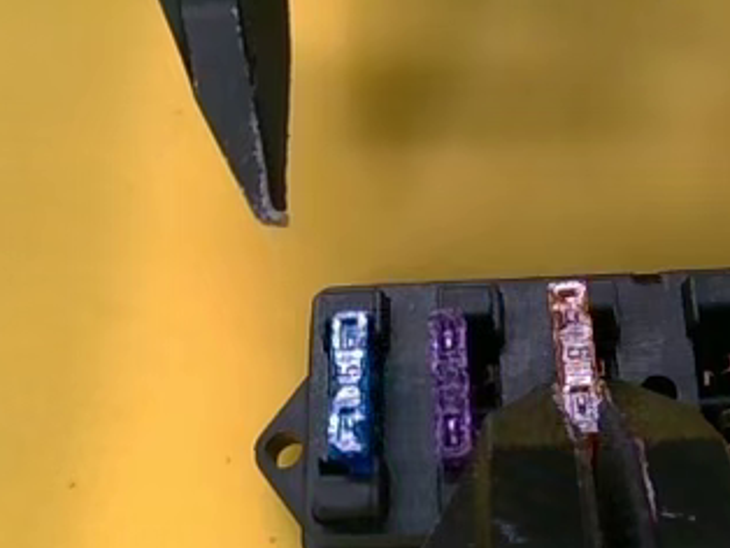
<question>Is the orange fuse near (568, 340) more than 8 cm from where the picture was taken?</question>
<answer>Yes.</answer>
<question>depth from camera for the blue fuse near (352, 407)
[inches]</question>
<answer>Roughly 4.5 in.</answer>
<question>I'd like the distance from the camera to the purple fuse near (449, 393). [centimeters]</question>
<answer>It's about 11.4 cm away.</answer>
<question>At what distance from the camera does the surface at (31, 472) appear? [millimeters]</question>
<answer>Roughly 145 mm from the viewpoint.</answer>
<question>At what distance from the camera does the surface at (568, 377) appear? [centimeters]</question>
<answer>Around 10.2 cm.</answer>
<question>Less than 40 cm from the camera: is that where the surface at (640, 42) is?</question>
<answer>Yes.</answer>
